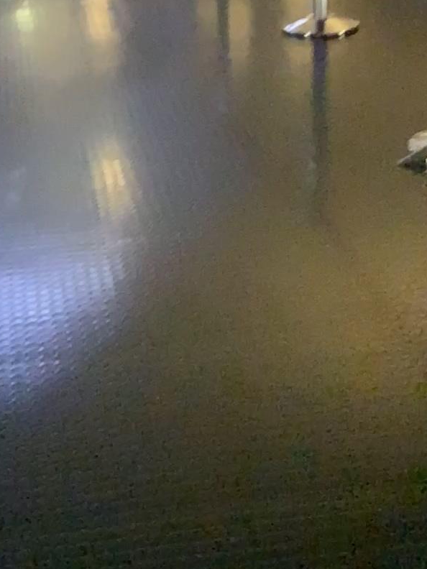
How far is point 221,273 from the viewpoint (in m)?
3.07

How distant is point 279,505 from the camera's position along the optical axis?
7.30 feet

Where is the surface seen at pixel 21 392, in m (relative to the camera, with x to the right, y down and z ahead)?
(-0.43, 0.24, 2.58)

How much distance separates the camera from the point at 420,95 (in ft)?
13.5

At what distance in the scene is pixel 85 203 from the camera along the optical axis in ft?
11.4

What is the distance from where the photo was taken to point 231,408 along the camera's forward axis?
99.0 inches

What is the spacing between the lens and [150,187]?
141 inches

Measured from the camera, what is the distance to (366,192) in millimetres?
3503

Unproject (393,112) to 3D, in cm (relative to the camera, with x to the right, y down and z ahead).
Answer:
(63, -60, 402)

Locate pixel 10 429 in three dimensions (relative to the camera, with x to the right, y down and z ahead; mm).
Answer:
(-436, 312, 2459)

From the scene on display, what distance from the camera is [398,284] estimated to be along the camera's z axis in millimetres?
2978

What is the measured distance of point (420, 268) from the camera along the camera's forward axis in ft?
10.0
